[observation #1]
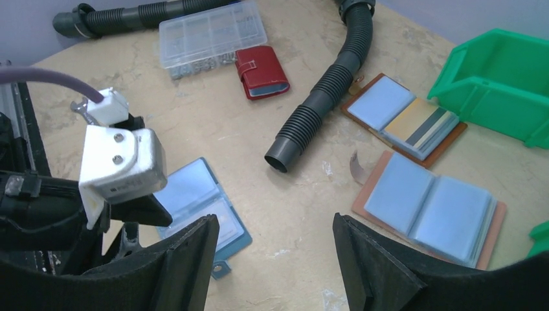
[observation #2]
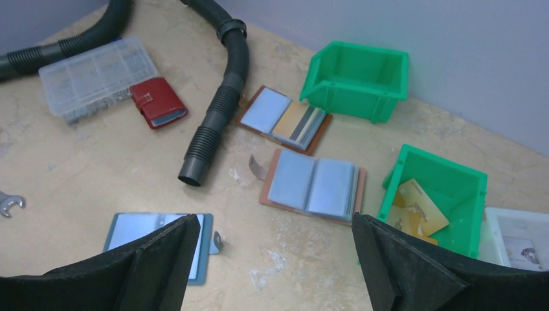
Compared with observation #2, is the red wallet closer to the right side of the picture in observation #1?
yes
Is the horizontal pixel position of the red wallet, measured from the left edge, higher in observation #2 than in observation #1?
no
